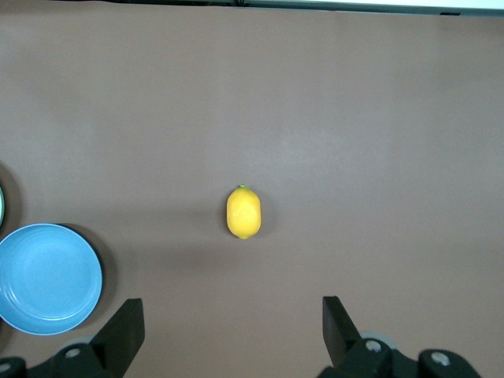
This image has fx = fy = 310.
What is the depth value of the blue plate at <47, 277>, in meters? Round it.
around 0.54 meters
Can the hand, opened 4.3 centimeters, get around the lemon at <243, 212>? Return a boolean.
false
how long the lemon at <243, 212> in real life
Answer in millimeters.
around 91 millimeters
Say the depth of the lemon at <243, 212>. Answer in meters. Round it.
around 0.50 meters
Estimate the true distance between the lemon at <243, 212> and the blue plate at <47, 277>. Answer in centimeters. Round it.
around 37 centimeters
